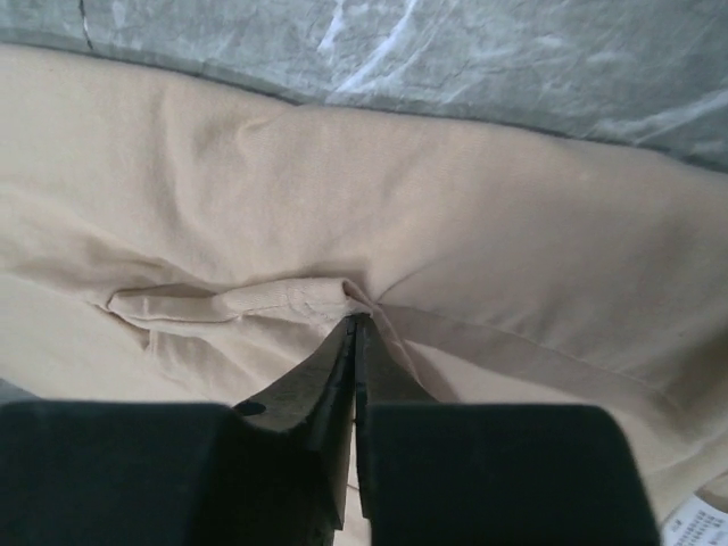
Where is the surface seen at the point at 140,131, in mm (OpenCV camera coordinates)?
(-79, -47, 150)

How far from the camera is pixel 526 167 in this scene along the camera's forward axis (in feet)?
0.37

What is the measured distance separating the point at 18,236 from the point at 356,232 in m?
0.18

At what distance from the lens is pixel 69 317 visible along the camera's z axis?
235 mm

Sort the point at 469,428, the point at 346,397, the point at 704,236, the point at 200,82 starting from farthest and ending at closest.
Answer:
the point at 200,82 → the point at 704,236 → the point at 346,397 → the point at 469,428

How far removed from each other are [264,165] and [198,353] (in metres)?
0.10

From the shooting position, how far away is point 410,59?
119 mm

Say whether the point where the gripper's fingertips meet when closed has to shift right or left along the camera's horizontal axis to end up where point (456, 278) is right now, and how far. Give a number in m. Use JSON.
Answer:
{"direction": "right", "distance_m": 0.031}

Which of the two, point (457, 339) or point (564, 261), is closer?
point (564, 261)

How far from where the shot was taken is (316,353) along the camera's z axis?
0.11 meters

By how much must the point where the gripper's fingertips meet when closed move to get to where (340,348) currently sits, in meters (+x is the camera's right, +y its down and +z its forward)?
(-0.003, 0.001, -0.038)

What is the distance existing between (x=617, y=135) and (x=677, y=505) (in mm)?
129

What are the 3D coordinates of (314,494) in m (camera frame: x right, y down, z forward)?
(-0.008, 0.031, 0.062)

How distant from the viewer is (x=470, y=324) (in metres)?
0.14

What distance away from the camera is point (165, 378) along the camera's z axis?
8.81 inches

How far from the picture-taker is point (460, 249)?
0.13m

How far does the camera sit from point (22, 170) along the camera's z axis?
0.18 meters

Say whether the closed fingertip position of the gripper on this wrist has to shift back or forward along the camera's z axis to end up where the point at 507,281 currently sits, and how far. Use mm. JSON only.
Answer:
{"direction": "back", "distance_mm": 19}

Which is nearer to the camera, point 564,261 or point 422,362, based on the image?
point 564,261

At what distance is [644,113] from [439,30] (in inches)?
2.12

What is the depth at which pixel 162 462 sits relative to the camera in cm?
3.1

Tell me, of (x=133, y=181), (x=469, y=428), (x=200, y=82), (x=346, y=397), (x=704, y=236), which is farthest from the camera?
(x=133, y=181)

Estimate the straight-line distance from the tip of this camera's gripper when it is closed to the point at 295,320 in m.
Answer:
0.03

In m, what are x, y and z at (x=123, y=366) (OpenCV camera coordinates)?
(-0.134, 0.052, 0.239)

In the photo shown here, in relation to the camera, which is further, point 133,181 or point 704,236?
point 133,181

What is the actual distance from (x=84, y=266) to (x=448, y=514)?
21.6cm

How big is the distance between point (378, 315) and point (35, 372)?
0.26 metres
